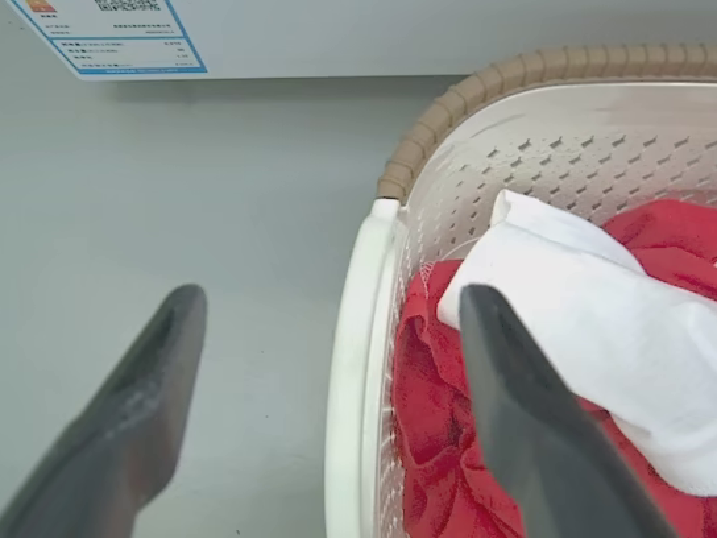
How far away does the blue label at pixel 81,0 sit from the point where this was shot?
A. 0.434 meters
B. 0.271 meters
B.
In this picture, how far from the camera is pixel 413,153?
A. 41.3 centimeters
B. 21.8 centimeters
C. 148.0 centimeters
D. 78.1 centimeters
B.
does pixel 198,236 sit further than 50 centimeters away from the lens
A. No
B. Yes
A.
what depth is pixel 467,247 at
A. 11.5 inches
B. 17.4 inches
A.
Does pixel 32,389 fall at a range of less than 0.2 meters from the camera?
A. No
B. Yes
A.
